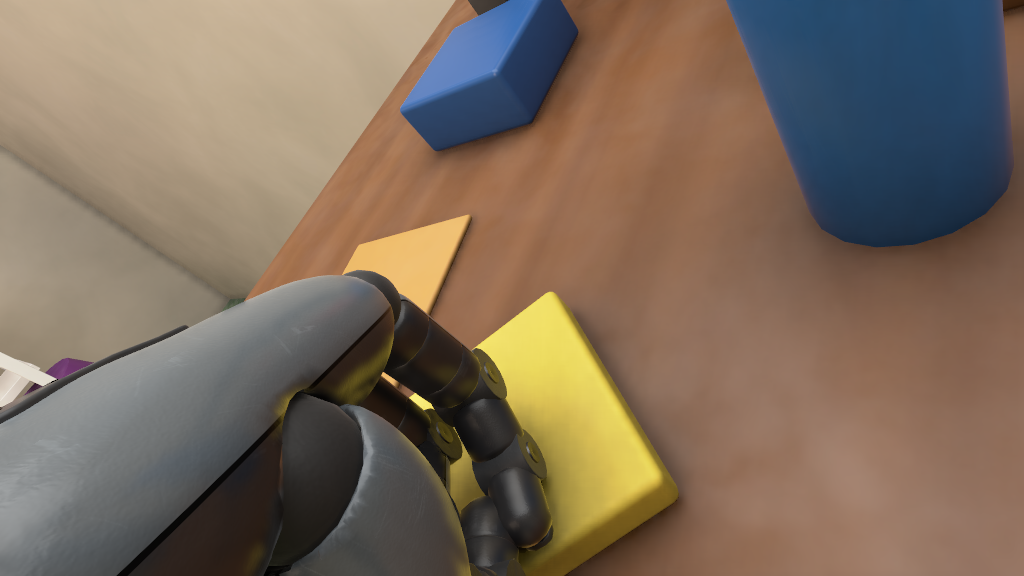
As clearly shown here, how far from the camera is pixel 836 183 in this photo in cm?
15.6

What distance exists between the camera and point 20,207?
2.294 meters

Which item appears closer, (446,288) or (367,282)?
(367,282)

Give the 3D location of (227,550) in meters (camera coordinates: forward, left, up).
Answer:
(0.063, 0.031, -0.029)

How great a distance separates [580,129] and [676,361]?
0.163 metres

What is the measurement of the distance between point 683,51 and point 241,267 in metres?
2.425

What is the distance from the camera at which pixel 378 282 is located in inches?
5.37

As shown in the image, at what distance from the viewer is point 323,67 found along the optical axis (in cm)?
113.9

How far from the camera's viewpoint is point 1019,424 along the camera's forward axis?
0.405 ft

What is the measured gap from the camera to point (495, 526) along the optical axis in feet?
0.486

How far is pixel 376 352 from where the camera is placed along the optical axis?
11.2cm

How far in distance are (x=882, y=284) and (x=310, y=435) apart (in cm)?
15.4

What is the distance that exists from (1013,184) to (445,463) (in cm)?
17.1

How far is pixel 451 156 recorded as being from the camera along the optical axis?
0.381 metres

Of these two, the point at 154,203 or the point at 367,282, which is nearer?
the point at 367,282

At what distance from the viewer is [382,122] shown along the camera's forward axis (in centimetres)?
51.3

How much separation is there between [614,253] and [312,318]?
152 mm

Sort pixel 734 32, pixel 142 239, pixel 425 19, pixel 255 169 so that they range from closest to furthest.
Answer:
pixel 734 32
pixel 425 19
pixel 255 169
pixel 142 239

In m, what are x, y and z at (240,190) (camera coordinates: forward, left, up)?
(1.766, 0.833, 0.299)

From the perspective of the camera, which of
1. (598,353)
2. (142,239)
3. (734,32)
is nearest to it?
(598,353)

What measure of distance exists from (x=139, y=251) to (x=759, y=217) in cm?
297.8

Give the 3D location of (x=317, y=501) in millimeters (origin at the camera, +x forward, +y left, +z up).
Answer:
(78, 26, -29)

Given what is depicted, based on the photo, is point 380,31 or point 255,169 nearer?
point 380,31
